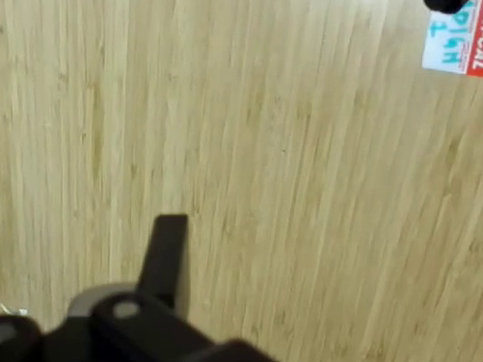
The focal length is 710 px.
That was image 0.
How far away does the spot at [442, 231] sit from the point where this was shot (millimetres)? 431 millimeters
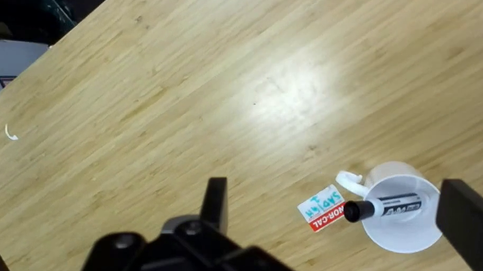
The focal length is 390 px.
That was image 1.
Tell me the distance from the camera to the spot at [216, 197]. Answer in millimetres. 138 millimeters
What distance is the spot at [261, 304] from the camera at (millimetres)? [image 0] 509 millimeters
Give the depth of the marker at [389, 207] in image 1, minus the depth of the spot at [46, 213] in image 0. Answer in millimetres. -200 millimeters
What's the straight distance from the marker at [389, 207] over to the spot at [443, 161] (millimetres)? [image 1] 110 millimeters
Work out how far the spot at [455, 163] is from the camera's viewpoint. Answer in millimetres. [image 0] 406 millimeters
